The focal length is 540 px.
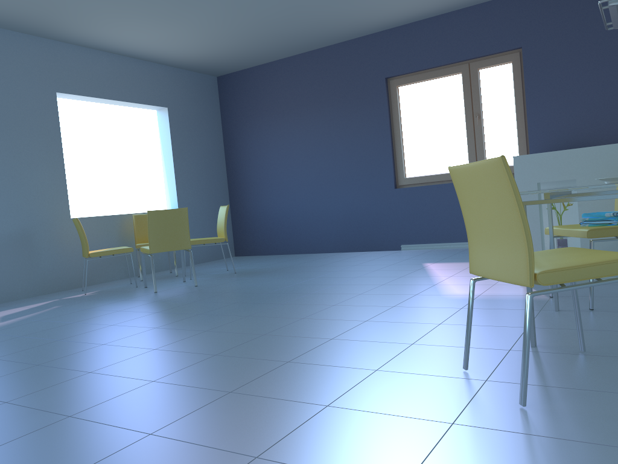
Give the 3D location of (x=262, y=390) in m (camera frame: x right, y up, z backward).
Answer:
(-0.16, -0.54, -1.83)

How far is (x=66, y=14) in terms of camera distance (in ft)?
15.6

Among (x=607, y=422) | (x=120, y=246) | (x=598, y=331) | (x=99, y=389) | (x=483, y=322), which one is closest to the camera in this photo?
(x=607, y=422)

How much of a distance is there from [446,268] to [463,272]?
0.29m

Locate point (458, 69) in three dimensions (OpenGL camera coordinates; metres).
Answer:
(1.59, 1.73, -5.68)

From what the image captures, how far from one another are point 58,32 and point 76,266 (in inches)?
90.3

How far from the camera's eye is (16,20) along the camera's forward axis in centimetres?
477

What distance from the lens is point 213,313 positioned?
3333 mm

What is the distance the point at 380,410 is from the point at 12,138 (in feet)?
15.5

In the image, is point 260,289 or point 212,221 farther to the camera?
point 212,221

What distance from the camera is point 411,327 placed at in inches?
99.2

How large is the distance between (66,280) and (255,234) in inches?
103

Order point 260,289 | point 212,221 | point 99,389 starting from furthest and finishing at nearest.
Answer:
point 212,221 > point 260,289 > point 99,389

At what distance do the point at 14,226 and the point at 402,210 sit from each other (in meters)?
3.97

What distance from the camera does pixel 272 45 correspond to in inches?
245

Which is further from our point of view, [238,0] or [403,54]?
[403,54]

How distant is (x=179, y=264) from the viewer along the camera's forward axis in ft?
21.7

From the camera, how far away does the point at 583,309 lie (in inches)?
100

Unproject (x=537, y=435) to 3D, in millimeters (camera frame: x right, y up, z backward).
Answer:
(561, -500, -1314)

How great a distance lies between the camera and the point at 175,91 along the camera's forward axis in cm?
672

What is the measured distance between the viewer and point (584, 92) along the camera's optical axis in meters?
5.04

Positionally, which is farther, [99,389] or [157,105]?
[157,105]

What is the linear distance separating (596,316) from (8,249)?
4731 millimetres
